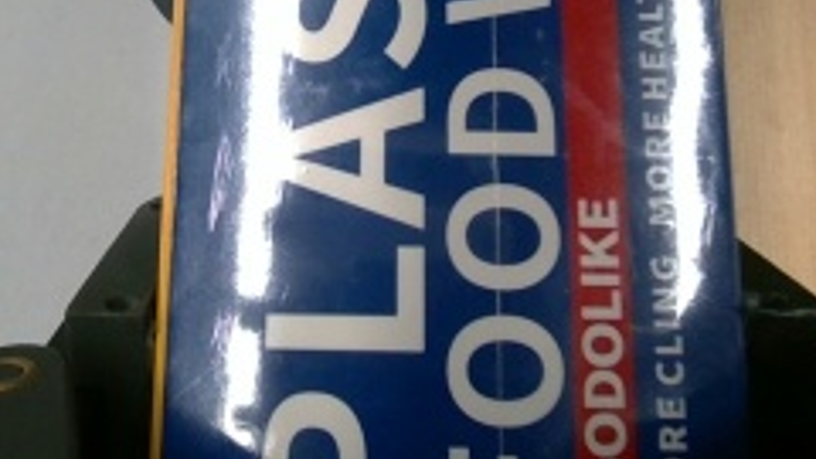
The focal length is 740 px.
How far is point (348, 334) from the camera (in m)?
0.07
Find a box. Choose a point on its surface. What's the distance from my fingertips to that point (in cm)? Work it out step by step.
Where the fingertips would meet: at (399, 241), depth ≈ 11.2 cm
Box: at (450, 443), depth ≈ 6.6 cm
Forward = object depth - fingertip depth = 6.6 - 11.2 = -4.6 cm
Right of the fingertips ≈ 0.1 cm
Down from the fingertips ≈ 1.7 cm
Straight-line distance = sqrt(forward^2 + right^2 + down^2) = sqrt((-4.6)^2 + 0.1^2 + 1.7^2) = 4.9 cm
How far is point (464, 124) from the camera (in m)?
0.07
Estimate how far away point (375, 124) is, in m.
0.07
